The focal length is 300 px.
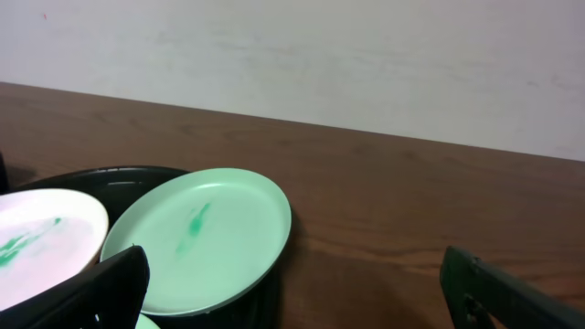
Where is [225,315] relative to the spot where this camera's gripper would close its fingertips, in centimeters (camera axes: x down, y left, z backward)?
(9.1, 5.3, -14.9)

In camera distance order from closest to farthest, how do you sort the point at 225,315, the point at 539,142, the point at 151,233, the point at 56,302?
the point at 56,302 < the point at 225,315 < the point at 151,233 < the point at 539,142

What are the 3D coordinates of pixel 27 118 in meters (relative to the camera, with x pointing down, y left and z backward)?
(-0.087, 0.508, -0.569)

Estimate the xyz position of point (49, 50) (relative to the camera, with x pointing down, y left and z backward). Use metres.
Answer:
(-0.257, 0.547, -0.669)

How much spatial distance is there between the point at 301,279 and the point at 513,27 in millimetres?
483

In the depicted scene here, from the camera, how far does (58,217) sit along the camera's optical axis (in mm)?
329

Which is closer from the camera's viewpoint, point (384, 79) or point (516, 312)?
point (516, 312)

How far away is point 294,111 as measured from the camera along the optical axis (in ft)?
1.982

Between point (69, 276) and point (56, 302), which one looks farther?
point (69, 276)

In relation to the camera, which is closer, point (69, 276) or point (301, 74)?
point (69, 276)

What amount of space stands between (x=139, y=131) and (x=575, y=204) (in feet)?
2.272

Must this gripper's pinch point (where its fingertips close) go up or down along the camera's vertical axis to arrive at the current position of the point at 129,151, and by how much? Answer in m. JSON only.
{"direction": "up", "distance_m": 0.054}

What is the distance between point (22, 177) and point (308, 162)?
0.405 meters

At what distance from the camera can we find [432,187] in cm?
42.4

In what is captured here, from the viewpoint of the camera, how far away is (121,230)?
0.977 feet

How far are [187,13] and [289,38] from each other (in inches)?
7.88

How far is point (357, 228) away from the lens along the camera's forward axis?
347 millimetres

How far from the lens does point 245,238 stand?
0.292 meters

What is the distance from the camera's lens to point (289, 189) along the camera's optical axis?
0.408m

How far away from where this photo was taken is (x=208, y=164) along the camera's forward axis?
45.4cm

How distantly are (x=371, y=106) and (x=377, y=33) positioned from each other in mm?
128

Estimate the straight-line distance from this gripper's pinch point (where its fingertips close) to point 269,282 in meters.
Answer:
0.194

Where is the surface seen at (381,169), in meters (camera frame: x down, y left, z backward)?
(0.010, -0.143, -0.463)

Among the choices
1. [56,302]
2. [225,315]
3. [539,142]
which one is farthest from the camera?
[539,142]

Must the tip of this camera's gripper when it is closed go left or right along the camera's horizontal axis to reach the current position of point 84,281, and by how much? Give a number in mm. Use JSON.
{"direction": "left", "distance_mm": 48}

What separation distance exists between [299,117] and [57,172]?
1.358ft

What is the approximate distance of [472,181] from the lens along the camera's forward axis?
0.442m
